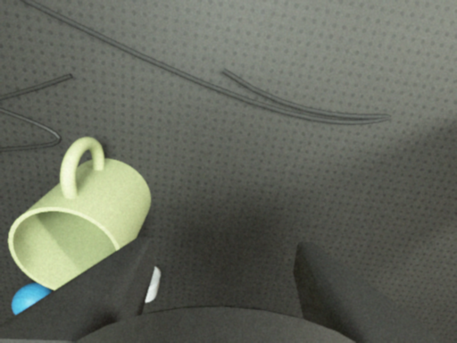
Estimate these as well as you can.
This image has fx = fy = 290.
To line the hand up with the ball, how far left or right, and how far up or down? 8.8 inches to the left; 7.2 inches down
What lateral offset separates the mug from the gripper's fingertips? 5.9 inches to the left
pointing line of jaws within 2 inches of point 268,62 no
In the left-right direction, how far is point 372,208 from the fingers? 6.0 inches to the right
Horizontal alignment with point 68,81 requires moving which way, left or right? left
